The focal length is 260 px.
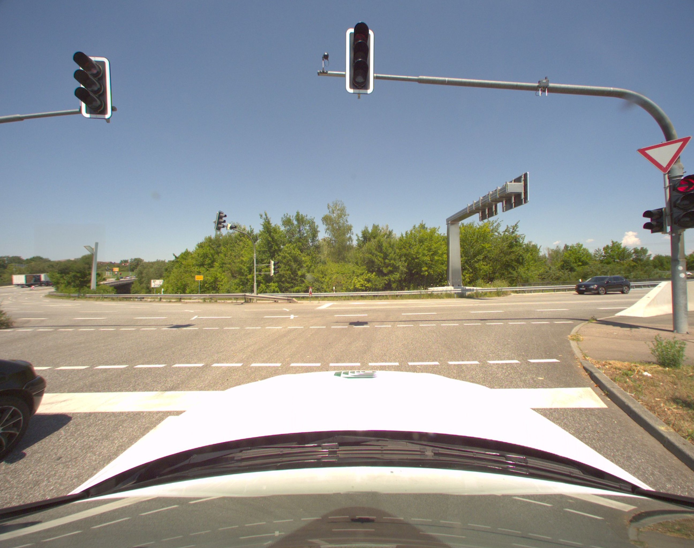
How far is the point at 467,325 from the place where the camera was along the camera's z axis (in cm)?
786

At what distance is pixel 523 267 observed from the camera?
3583 cm

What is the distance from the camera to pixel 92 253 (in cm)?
3602

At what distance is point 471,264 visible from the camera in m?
31.8

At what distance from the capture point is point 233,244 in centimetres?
4220

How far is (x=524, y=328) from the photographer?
23.4 ft

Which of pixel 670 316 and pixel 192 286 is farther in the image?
pixel 192 286

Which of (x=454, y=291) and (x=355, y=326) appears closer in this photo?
(x=355, y=326)

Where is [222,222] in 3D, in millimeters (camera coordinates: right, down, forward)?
(-8974, -3439, 18068)

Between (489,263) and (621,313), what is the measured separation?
23.7m

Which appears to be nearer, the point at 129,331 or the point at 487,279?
the point at 129,331

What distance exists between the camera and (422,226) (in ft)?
96.5

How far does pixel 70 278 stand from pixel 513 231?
66.2 meters

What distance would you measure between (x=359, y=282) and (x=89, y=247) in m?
38.5

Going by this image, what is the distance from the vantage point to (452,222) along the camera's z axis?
26552mm

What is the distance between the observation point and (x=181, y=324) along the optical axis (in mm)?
9507

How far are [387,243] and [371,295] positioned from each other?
6.08 meters

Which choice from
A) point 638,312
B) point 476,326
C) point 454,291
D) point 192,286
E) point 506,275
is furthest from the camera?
point 192,286

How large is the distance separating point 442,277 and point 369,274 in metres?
11.5

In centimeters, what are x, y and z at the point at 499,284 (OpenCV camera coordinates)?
(1464, 122, 2574)

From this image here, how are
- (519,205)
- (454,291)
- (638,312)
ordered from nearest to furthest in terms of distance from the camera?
(638,312) → (519,205) → (454,291)

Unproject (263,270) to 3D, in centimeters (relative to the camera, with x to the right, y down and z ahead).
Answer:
(-1000, -25, 2937)

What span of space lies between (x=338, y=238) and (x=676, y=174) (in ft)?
107
